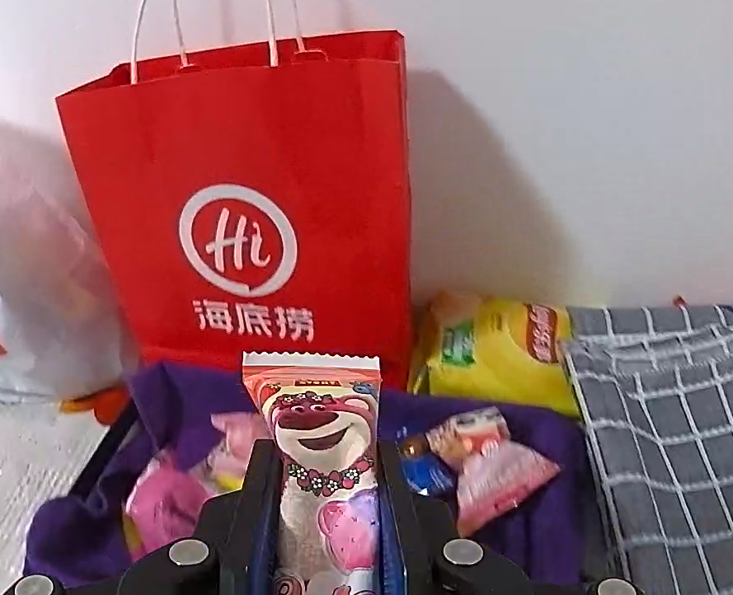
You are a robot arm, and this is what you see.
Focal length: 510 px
How much more remote from the camera is the surface at (544, 409) than the pink bear-printed packet at (316, 508)? It's 10.2 inches farther away.
closer one? the surface at (71, 267) / the surface at (383, 55) The surface at (383, 55) is in front.
Between the surface at (105, 110) and the pink bear-printed packet at (316, 508), how far is it? 11.3 inches or so.
Quick sanity check: the surface at (105, 110) more than 30 inches out from the camera? (yes/no) no
Tell me the distance from the viewpoint to the surface at (528, 378). Somewhere near 15.0 inches.
At what distance from the camera does the surface at (313, 156) appear? Depth: 11.1 inches.
What depth does the camera see the surface at (601, 199) at? Looks like 15.7 inches.
